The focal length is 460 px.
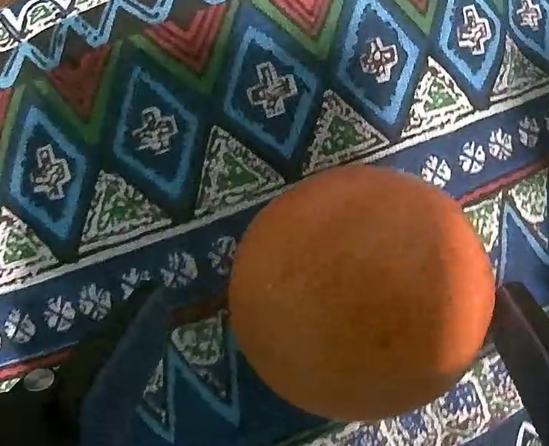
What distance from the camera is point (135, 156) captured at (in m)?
0.13

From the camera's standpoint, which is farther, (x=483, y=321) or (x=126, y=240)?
(x=126, y=240)

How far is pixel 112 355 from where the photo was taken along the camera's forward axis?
8.8cm

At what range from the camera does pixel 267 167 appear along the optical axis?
5.34 inches

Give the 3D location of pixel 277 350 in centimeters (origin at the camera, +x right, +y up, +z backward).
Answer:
(0.0, -2.7, -9.5)

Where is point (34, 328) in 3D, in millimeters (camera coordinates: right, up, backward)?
(-77, -35, -128)

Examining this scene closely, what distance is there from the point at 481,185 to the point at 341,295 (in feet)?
0.28

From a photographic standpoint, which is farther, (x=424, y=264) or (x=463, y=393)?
(x=463, y=393)

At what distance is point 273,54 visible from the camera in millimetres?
127

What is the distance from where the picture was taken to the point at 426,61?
0.434 feet

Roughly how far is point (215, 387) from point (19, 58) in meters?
0.12

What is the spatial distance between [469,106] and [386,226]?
0.08m

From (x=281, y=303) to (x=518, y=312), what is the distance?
0.05m

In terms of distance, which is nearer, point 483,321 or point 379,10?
point 483,321

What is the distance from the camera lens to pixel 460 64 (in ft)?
0.44

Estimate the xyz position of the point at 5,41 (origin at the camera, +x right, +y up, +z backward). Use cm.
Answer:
(-9.0, 5.4, -12.0)

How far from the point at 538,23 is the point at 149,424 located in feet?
0.65

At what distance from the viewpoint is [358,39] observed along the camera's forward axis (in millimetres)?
127

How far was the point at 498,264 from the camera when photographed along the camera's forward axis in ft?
0.47

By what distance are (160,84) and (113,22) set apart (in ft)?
0.08

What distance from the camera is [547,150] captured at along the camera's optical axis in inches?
5.67
